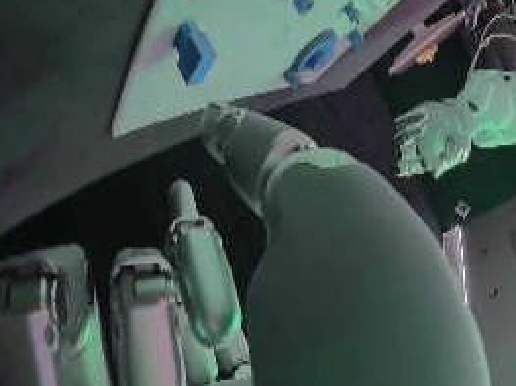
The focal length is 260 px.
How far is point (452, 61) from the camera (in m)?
1.873
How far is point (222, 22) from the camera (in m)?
0.156
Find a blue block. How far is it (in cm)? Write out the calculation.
Pixel: (197, 55)
Opposite edges: (187, 22), (202, 80)
Apparent size = √((202 - 187)² + (80 - 22)²) = 60 px
Actual size ≈ 3.0 cm
Depth = focal length × actual size / apparent size = 260 × 3.0 / 60 = 13.0 cm
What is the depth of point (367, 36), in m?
0.411
